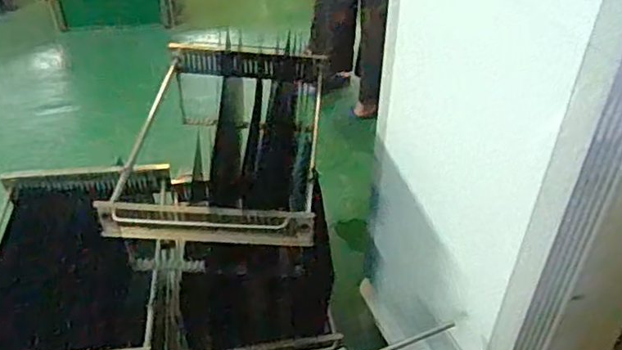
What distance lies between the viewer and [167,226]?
51.25 inches

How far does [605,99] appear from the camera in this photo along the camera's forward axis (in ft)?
2.824

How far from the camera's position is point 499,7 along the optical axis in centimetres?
103.2

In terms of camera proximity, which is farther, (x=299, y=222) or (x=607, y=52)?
(x=299, y=222)

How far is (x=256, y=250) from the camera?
1.496 m

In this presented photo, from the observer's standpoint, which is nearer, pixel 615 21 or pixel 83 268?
pixel 615 21

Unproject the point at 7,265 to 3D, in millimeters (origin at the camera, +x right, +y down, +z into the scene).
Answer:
(-674, 203, 1439)

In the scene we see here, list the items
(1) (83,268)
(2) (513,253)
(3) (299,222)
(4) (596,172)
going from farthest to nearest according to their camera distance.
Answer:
(1) (83,268)
(3) (299,222)
(2) (513,253)
(4) (596,172)

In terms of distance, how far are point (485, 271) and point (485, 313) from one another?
106mm

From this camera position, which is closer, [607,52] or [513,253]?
[607,52]

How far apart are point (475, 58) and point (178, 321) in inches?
36.57

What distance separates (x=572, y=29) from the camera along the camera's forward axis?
0.876 m

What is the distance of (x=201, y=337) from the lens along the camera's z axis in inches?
61.00

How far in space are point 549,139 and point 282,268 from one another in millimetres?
734

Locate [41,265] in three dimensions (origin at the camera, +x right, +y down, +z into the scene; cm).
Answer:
(-60.7, 20.6, 145.4)

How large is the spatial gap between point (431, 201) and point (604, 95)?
578 mm

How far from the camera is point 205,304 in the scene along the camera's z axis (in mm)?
1528

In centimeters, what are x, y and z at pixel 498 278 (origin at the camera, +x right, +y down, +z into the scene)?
(38.2, 21.1, 124.4)

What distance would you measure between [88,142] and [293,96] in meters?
1.500

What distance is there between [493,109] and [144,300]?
87.2 centimetres

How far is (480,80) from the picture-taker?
3.745 ft

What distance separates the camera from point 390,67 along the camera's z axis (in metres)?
1.400

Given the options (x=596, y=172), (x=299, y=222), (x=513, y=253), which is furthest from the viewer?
(x=299, y=222)
